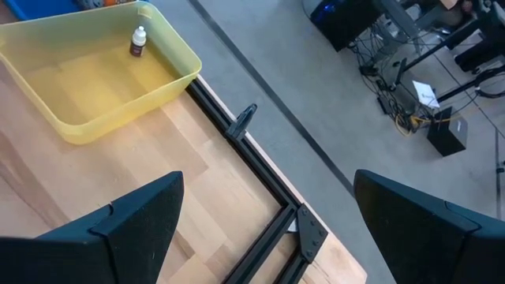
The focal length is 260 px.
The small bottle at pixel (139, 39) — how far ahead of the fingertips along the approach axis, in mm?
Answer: 279
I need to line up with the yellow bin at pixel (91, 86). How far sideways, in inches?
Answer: left: 8.4
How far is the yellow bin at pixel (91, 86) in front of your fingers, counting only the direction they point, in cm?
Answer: 23.3
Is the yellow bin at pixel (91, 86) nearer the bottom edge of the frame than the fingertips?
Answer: No
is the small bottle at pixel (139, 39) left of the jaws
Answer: Yes
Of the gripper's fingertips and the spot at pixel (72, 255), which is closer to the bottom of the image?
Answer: The spot at pixel (72, 255)
